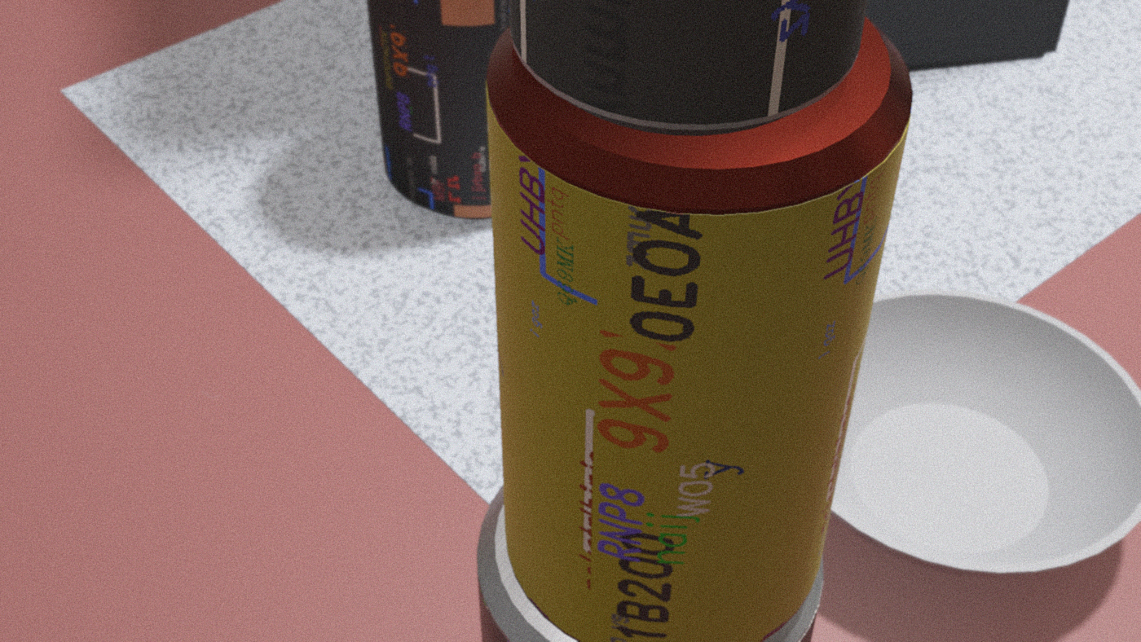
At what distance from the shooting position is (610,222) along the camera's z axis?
0.209 m

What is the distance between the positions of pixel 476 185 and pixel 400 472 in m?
0.136

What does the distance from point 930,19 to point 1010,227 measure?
0.120m

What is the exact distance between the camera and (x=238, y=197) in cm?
62.0

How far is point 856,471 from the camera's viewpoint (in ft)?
1.661

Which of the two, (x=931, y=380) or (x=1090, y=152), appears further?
(x=1090, y=152)

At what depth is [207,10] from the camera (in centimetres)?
72.7

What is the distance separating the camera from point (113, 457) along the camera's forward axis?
515 millimetres

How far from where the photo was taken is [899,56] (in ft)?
0.751

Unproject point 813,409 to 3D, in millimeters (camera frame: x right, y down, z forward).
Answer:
(40, 15, 242)

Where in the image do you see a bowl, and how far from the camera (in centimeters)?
(987, 438), 51.7 centimeters

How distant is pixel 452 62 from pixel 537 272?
1.108 ft

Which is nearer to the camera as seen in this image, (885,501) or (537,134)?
(537,134)

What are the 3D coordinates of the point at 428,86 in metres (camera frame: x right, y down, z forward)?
(-0.055, -0.090, 0.560)

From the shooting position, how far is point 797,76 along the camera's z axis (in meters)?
0.201

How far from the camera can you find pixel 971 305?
528 mm

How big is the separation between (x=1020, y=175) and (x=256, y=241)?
328 millimetres

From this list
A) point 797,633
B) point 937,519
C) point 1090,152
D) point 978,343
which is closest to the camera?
point 797,633
